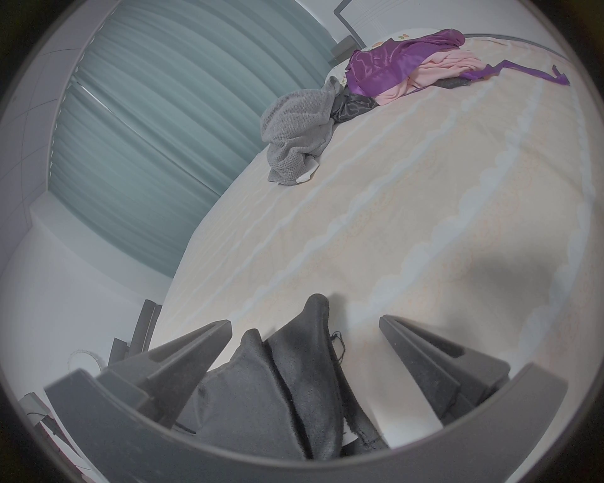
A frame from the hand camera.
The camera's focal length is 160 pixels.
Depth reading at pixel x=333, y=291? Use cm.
Depth: 12 cm.
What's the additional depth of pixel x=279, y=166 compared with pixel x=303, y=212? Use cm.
Around 4 cm deeper.
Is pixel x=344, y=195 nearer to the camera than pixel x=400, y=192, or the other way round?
Pixel x=400, y=192 is closer to the camera.
